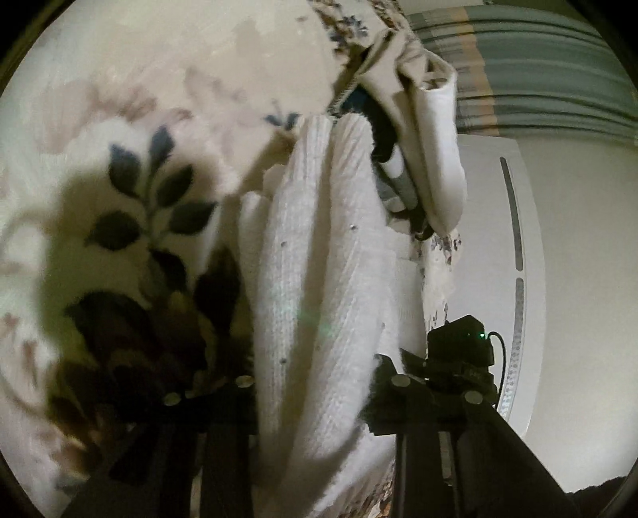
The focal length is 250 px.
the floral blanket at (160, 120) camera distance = 8.1 centimeters.
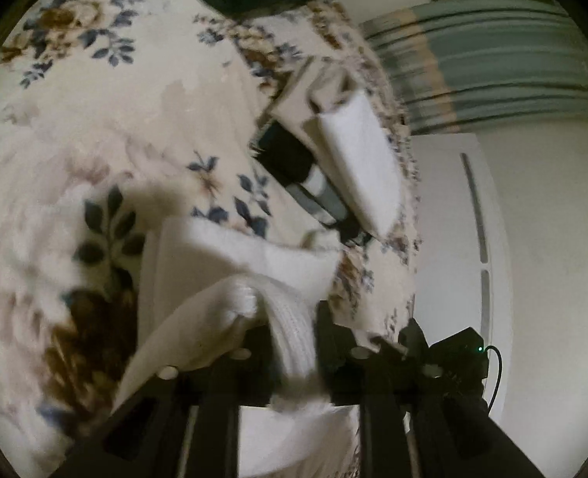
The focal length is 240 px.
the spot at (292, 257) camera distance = 31.1 centimeters.
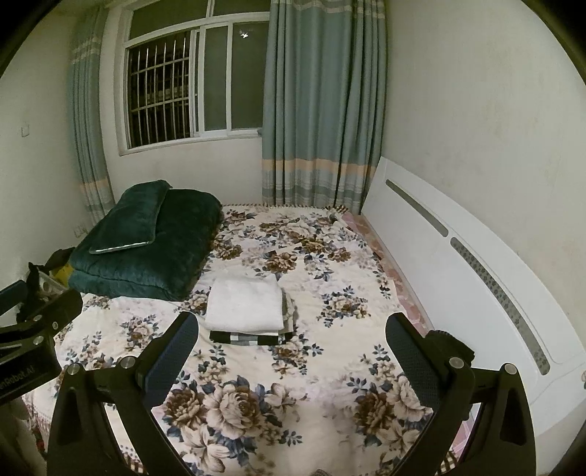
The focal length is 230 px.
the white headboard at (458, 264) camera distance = 76.8 centimeters.
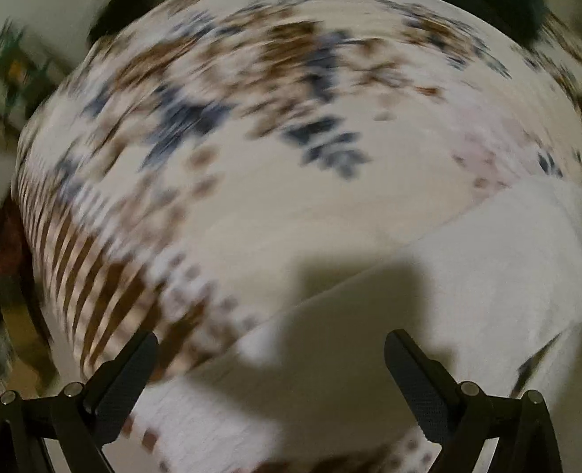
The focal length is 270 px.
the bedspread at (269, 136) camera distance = 21.5 centimeters.
